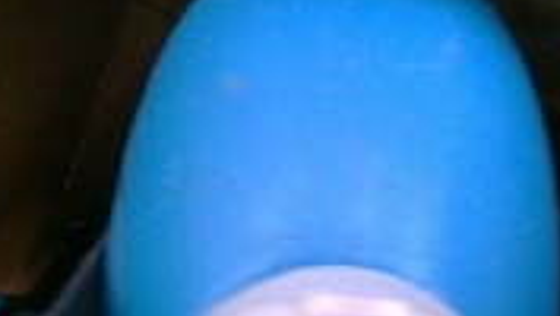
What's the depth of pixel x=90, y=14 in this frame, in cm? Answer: 20.9cm.
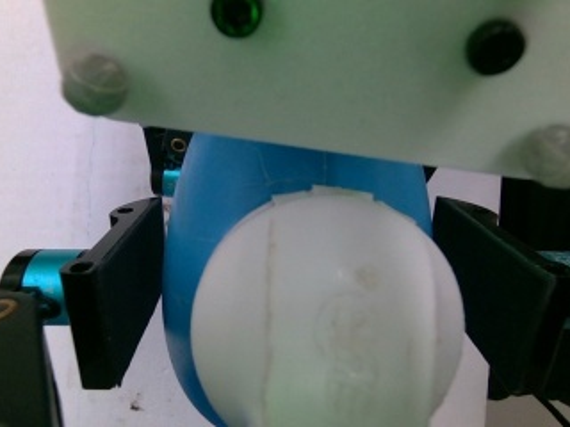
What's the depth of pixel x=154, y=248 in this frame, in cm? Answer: 10.1cm.
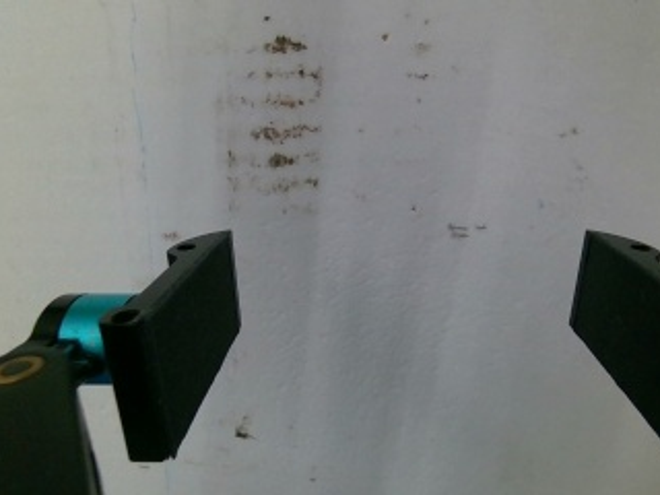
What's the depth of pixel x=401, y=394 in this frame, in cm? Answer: 20.9cm.
